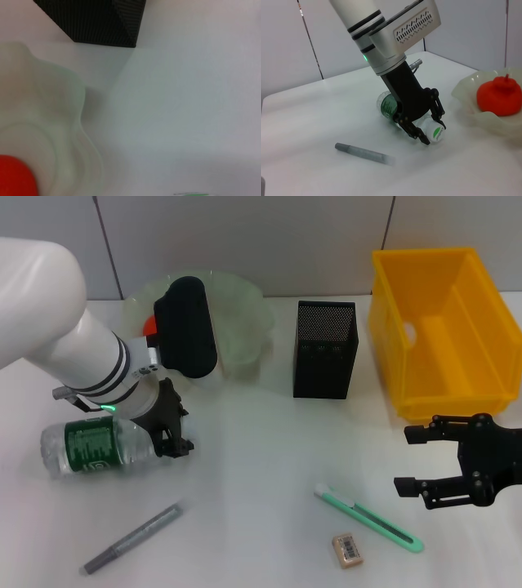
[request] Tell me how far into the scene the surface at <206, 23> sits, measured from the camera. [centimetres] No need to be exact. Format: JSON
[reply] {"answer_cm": 23}
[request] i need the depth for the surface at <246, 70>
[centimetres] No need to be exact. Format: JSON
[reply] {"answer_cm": 21}
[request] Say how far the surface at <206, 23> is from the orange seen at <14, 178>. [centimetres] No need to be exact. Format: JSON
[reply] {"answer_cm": 22}
